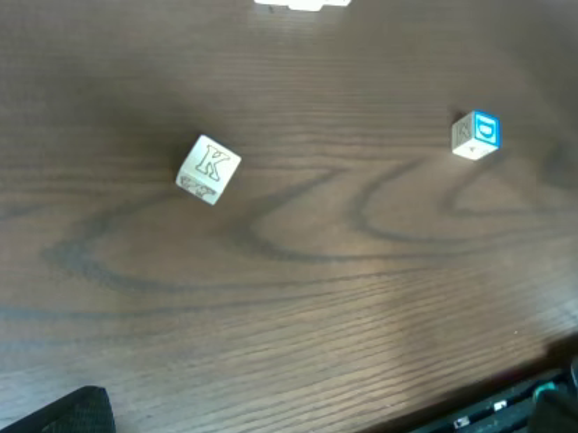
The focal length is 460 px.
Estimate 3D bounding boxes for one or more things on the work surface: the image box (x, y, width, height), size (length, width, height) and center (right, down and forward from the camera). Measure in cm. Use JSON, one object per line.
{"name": "white object", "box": [176, 135, 66, 70], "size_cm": [3.2, 3.0, 3.1], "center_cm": [-5.6, -2.9, 31.7]}
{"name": "white object", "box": [452, 110, 49, 51], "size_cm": [3.2, 3.0, 3.0], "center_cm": [16.9, -7.3, 41.1]}

